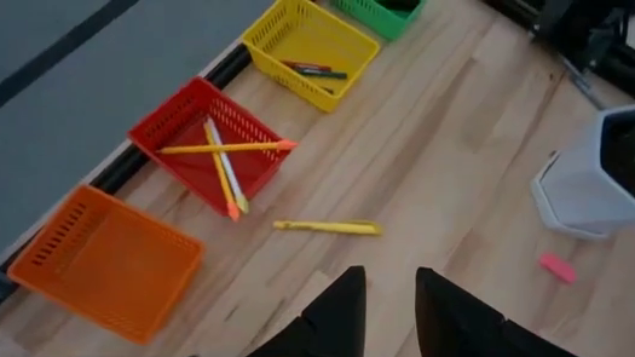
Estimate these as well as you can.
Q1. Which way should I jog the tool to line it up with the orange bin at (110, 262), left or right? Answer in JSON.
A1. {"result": "left"}

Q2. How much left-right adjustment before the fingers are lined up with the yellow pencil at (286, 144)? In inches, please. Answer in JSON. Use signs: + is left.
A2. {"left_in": 3.8}

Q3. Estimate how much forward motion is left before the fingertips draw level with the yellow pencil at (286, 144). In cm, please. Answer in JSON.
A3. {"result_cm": 35.5}

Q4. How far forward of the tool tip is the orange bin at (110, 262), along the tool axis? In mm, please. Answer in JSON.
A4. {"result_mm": 300}

